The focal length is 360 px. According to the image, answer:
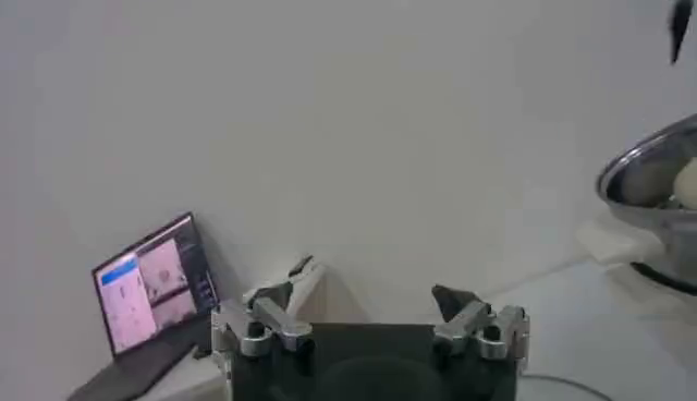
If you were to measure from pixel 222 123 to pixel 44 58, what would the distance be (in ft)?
1.597

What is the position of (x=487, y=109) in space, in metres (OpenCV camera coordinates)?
(0.252, -0.163, 0.638)

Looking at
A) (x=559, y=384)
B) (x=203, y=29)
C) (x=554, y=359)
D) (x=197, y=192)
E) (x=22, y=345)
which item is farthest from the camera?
(x=22, y=345)

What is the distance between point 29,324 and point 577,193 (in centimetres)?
147.0

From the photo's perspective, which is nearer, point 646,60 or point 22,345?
point 646,60

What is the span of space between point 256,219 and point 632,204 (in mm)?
667

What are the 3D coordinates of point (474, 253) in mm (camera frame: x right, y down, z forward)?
(254, 104, 710)

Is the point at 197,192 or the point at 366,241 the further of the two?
the point at 197,192

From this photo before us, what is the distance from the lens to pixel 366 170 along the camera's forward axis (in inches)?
28.47

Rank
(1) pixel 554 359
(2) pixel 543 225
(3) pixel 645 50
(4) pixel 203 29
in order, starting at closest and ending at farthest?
(1) pixel 554 359, (3) pixel 645 50, (2) pixel 543 225, (4) pixel 203 29

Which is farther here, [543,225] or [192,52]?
[192,52]

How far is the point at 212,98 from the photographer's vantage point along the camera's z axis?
30.32 inches

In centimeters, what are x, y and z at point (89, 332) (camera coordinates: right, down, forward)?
(-72.5, 37.3, 100.8)

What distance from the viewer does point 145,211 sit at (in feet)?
2.889

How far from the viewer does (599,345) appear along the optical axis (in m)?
0.468

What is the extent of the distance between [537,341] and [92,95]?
1.048 meters

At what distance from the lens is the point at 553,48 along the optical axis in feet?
1.922

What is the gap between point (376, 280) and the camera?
77.8 cm

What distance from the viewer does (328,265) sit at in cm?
79.6

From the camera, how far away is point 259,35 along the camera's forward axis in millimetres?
712

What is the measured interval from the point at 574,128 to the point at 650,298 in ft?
1.260

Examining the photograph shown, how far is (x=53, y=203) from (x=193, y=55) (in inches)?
22.88

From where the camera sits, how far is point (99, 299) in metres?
0.936
